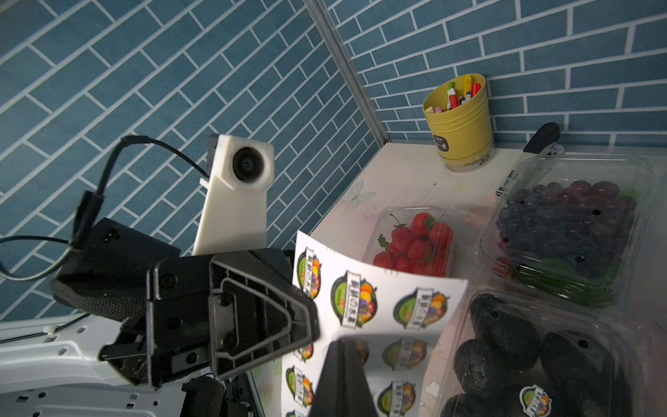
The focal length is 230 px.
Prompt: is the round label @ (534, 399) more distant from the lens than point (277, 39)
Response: no

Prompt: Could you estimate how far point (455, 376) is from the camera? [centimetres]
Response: about 27.5 cm

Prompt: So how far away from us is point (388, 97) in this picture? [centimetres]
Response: about 69.2 cm

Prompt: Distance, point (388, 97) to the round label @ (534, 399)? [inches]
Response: about 26.8 in

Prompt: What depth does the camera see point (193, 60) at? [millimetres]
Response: about 522 mm

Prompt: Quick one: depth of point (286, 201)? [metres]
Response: about 0.725 m

